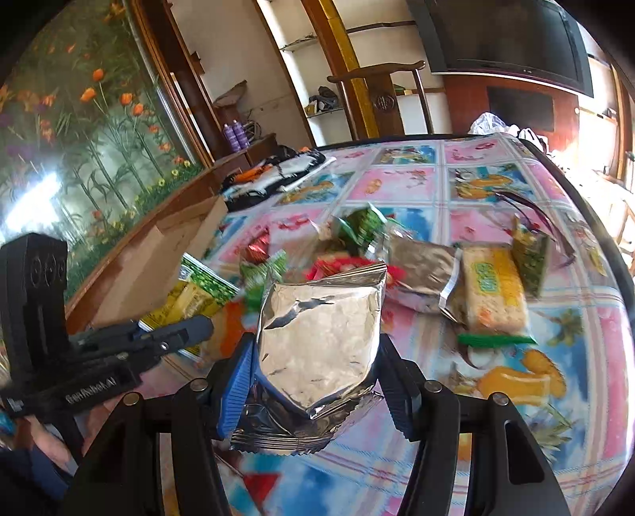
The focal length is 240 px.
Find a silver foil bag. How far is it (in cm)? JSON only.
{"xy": [322, 337], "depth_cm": 10.2}
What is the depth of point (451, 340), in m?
0.151
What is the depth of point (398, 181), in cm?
34.8
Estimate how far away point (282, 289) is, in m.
0.114
